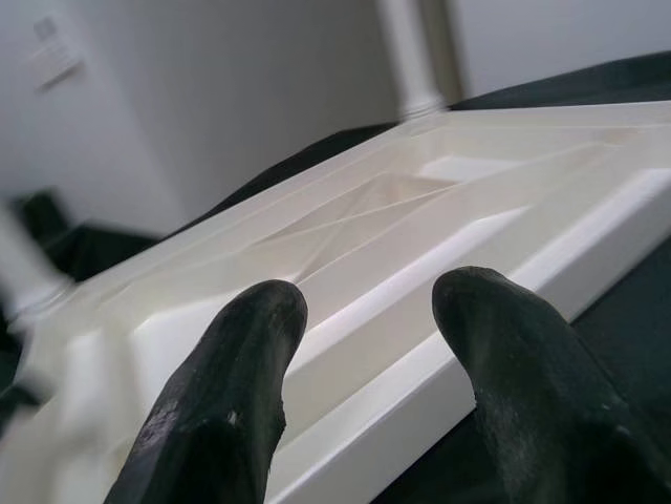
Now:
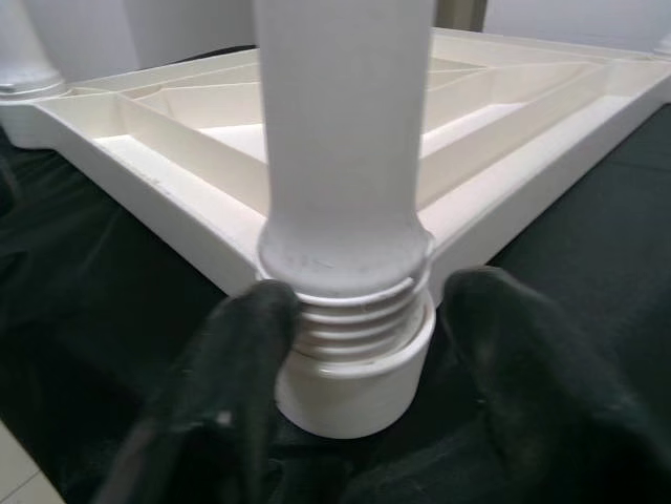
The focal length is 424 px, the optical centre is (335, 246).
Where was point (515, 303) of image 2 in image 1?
on the gripper
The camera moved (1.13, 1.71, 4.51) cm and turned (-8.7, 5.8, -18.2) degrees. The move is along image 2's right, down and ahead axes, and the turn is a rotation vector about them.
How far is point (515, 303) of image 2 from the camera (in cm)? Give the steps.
In image 1: it moves with the camera, so can't triangulate
Depth ≈ 7.5 cm
